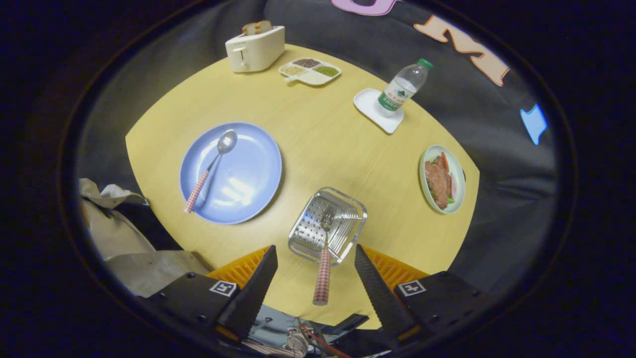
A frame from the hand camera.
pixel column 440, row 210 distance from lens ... 31.6 centimetres
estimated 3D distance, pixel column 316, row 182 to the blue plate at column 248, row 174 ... 13.3 centimetres
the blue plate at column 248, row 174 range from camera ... 28.8 centimetres
